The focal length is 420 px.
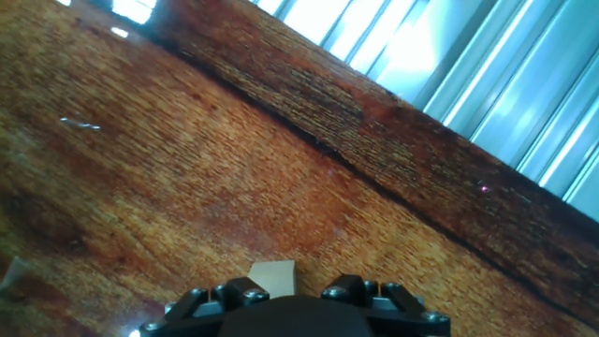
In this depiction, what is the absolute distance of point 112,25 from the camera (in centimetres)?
31.0

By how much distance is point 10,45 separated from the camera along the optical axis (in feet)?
1.025

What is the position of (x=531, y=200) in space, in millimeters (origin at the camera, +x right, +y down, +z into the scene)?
(162, 26, 300)

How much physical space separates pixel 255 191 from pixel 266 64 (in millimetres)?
93

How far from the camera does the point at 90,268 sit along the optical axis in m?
0.313

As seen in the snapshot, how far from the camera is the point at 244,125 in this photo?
30.7cm

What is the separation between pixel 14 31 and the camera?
1.025 ft

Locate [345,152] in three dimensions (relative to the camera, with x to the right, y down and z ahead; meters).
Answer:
(0.031, -0.009, 0.305)

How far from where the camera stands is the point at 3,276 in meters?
0.314

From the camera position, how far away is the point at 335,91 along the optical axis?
305mm

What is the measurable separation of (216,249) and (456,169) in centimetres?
18.2

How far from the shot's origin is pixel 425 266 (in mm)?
303

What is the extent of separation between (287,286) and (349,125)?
119 mm

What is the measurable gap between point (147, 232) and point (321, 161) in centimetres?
13.8

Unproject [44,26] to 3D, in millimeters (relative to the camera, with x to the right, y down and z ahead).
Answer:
(-190, -101, 312)

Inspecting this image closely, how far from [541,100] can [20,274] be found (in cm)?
39.9

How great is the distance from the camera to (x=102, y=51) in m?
0.310

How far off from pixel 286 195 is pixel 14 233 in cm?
20.4
